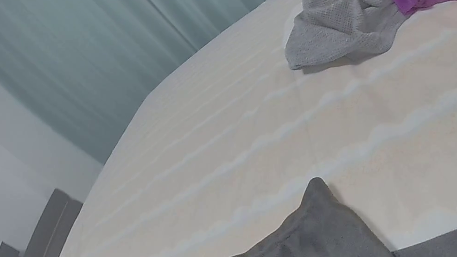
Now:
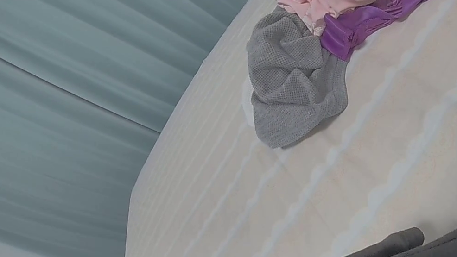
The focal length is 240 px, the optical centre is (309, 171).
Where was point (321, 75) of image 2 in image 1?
[375, 14]
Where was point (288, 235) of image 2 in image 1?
[267, 151]
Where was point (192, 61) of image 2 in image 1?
out of view
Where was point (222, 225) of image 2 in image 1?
[209, 131]
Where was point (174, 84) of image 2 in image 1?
[230, 14]
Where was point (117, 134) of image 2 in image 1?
[159, 37]
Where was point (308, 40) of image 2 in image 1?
out of view
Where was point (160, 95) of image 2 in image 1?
[214, 20]
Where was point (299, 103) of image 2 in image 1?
[340, 28]
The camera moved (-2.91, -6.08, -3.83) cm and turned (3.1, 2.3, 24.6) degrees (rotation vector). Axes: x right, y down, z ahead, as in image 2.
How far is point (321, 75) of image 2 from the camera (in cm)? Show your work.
Match in image 1: (375, 14)
Lens distortion: too large to triangulate
Estimated depth ≈ 29.3 cm
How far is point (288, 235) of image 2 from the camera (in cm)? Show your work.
Match in image 1: (267, 151)
Lens distortion: small
With the camera's turn undone = (267, 151) rotated by (-3.1, -2.3, -24.6) degrees = (256, 185)
Disparity in y = 185 - 235 = -50 px
Pixels from centre = 185 - 171 = 14 px
Depth = (focal length × move down - pixels from centre × move ahead) / disparity = (240 × (-6.08) - 14 × (-3.83)) / (-50) = (-1459.2 - (-53.62)) / (-50) = -1405.58 / (-50) = 28.1 cm
